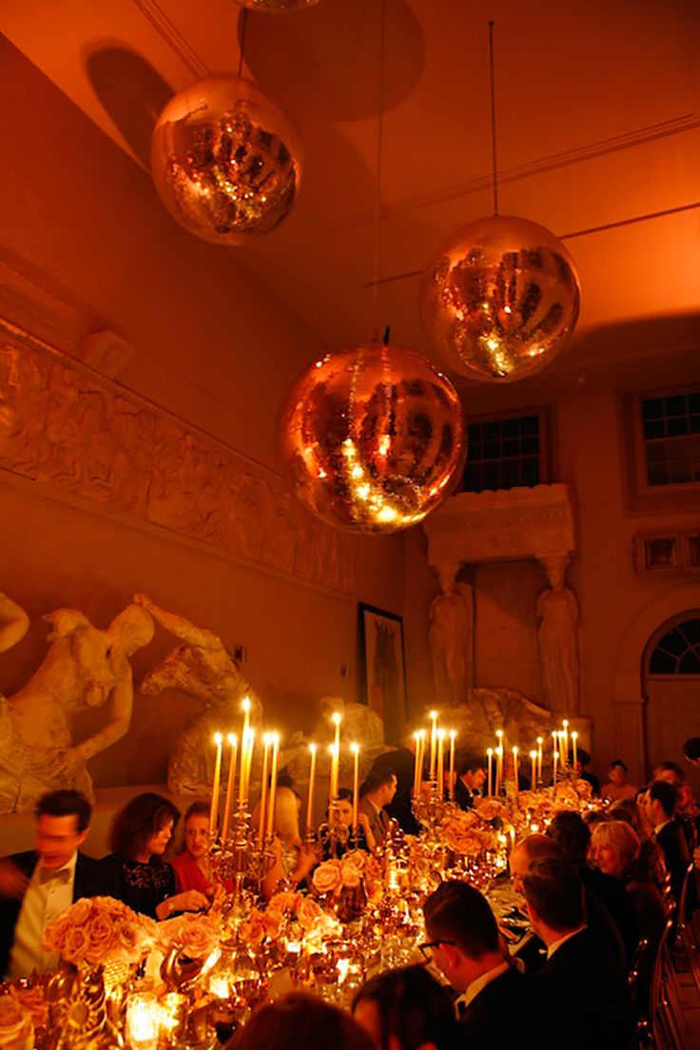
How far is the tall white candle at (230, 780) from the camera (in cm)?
242.2
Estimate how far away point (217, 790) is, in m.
2.479
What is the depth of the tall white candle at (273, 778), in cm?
248.4
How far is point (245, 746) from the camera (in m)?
2.314
